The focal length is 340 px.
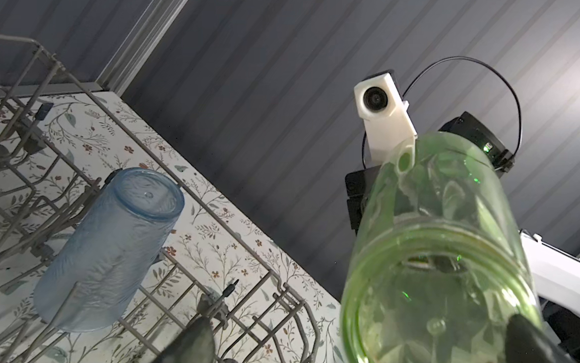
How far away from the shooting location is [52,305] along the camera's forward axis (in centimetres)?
37.8

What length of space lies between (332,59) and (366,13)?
110mm

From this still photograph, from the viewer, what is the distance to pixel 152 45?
2.555ft

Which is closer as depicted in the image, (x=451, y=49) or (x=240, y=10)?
(x=451, y=49)

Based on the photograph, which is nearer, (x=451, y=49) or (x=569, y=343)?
(x=569, y=343)

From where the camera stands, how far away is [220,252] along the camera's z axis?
66.2 centimetres

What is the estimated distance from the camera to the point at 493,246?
0.319ft

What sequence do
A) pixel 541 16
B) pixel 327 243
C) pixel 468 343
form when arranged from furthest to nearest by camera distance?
pixel 327 243 > pixel 541 16 > pixel 468 343

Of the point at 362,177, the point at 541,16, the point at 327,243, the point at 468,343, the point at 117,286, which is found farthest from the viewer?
the point at 327,243

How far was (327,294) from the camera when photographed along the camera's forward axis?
30.77 inches

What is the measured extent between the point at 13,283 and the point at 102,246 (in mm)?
108

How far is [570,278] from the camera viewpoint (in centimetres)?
36.8

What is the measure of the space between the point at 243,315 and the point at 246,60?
0.464 metres

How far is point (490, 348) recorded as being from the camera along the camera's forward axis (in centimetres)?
9.5

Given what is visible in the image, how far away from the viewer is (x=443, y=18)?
606 mm

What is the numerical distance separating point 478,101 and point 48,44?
2.566 ft

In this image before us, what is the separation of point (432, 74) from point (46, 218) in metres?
0.654

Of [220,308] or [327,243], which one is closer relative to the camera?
[220,308]

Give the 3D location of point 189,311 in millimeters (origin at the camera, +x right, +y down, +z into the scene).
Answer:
(-133, 168, 543)

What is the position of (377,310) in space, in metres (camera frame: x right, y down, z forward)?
(0.029, 0.038, 0.110)

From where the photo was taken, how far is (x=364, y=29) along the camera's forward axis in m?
0.653

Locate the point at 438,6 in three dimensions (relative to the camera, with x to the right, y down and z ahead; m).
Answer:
(0.295, -0.325, 0.602)

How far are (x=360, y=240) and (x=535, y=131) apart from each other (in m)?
0.700
